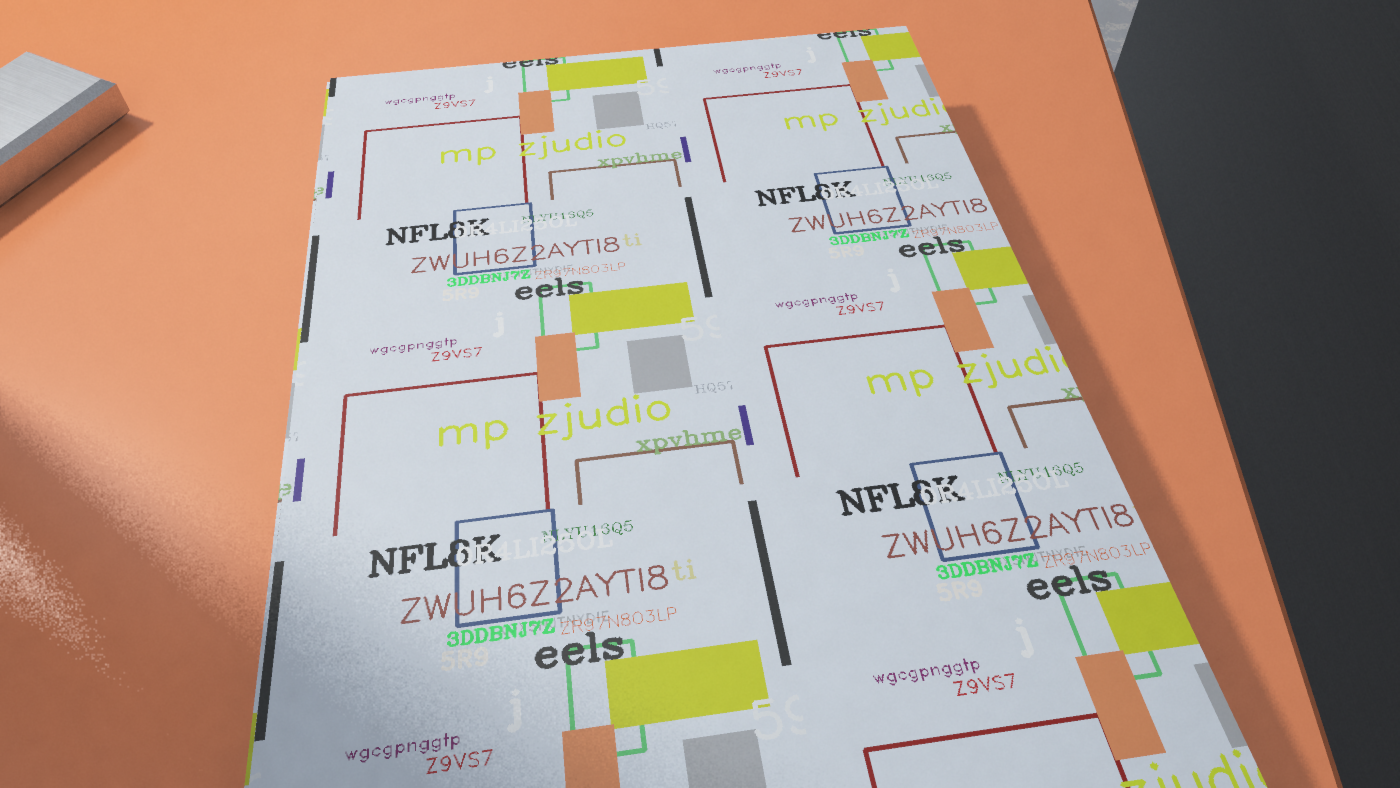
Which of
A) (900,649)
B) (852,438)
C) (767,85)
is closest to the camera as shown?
(900,649)

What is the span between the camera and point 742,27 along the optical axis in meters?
0.298

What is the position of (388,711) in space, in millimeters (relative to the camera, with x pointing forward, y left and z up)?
(155, 45, -46)

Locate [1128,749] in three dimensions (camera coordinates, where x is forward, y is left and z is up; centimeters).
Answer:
(15.1, -6.0, -5.0)

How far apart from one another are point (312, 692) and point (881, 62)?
18.5cm

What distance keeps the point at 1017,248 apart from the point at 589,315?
0.335 ft

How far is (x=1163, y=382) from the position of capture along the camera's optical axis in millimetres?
217

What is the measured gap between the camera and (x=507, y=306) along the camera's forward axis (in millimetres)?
205

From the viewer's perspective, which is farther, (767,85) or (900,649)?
(767,85)

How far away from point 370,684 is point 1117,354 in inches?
6.23

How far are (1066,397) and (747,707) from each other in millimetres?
81

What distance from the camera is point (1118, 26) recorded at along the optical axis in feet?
4.548

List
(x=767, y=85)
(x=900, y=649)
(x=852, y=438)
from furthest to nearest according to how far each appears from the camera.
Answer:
(x=767, y=85) → (x=852, y=438) → (x=900, y=649)

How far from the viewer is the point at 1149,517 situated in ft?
0.648

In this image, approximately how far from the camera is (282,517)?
17.5 centimetres

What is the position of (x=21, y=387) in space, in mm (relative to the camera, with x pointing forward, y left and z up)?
(219, 139, 1)

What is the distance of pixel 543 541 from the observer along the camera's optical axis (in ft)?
0.565

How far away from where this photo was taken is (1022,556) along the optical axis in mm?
170

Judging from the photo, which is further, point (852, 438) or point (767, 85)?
point (767, 85)

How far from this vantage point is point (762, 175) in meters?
0.228
